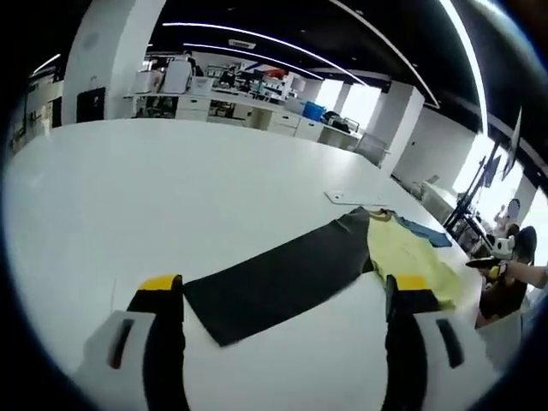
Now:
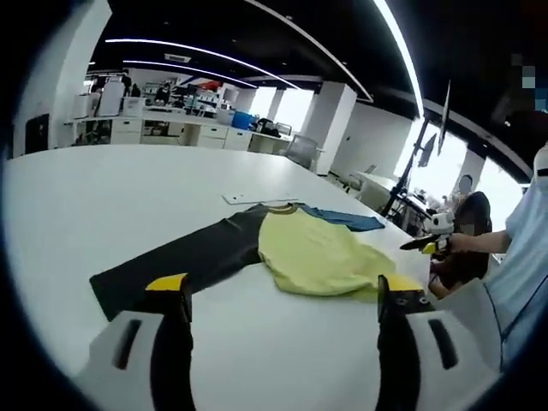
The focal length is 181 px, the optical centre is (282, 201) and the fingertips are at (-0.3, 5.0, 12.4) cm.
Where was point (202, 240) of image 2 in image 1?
[318, 241]
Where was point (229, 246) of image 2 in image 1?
[345, 250]
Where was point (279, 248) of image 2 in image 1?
[386, 257]
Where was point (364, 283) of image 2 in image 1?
[445, 301]
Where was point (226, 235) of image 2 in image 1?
[339, 238]
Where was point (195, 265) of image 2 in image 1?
[317, 268]
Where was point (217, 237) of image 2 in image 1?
[333, 240]
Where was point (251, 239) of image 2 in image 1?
[363, 245]
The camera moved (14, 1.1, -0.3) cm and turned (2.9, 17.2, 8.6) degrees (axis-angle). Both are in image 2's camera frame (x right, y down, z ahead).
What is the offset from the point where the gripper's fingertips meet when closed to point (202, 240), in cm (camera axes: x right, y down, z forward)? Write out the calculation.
In image 1: (318, 241)
Lens distortion: too large to triangulate
Depth ≈ 32.6 cm
Right of the camera ≈ -15.7 cm
Down from the camera ≈ 7.7 cm
From the fingertips = (right, down, depth) - fingertips = (-15.7, 7.7, 32.6) - (-0.3, 5.0, 12.4) = (-15.4, 2.7, 20.2) cm
Between the fingers? no
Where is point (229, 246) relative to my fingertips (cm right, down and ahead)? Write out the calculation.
In image 1: (345, 250)
Lens distortion: too large to triangulate
Depth ≈ 33.7 cm
Right of the camera ≈ -10.5 cm
Down from the camera ≈ 8.8 cm
From the fingertips = (right, down, depth) - fingertips = (-10.5, 8.8, 33.7) - (-0.3, 5.0, 12.4) = (-10.2, 3.8, 21.3) cm
Between the fingers? no
